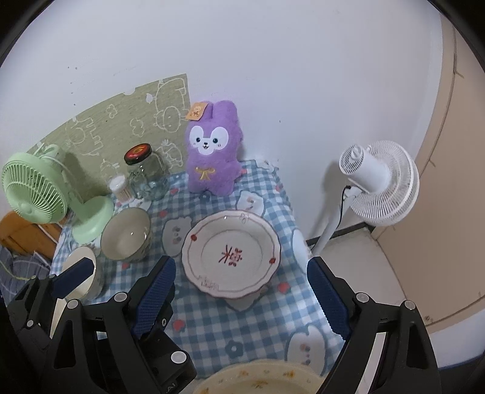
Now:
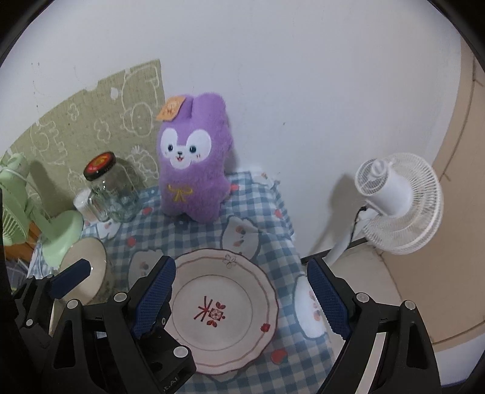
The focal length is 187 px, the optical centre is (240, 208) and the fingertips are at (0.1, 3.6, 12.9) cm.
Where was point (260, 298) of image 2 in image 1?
[267, 242]
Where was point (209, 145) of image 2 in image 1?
[227, 138]
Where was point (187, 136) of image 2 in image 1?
[210, 131]
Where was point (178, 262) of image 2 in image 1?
[204, 221]
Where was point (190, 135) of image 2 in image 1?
[213, 131]
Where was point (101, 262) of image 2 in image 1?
[141, 228]
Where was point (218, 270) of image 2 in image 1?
[235, 225]
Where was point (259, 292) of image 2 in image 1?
[266, 238]
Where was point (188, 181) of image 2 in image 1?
[212, 163]
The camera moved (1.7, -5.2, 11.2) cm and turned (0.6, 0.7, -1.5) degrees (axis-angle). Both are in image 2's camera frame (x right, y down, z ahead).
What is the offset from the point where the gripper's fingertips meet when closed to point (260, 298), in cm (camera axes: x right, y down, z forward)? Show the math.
Match in image 1: (267, 242)
Lens distortion: too large to triangulate
Depth ≈ 22.4 cm
Right of the camera ≈ 2.6 cm
Down from the camera ≈ 11.9 cm
From the fingertips = (right, down, depth) - fingertips = (2.6, 11.9, 22.4) - (0.1, 3.6, 12.9) = (2.5, 8.3, 9.5) cm
Is that point where the fingertips would close? no
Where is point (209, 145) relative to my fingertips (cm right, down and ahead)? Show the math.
Match in image 1: (227, 138)
Lens distortion: small
Corrected for the turn = (227, 138) rotated by (-0.6, -0.7, 1.5) degrees = (227, 140)
Parallax in x = 227 - 209 = 18 px
Pixels from centre = 227 - 240 = -13 px
Depth = (focal length × move right - pixels from centre × move ahead) / parallax = (187 × 1.7 - (-13) × 11.2) / 18 = (317.9 - (-145.6)) / 18 = 463.5 / 18 = 25.8 cm
Right of the camera ≈ -4.5 cm
Down from the camera ≈ -9.0 cm
From the fingertips = (right, down, depth) - fingertips = (-4.5, -9.0, 25.8) - (0.1, 3.6, 12.9) = (-4.6, -12.6, 12.9) cm
Is that point where the fingertips would close? no
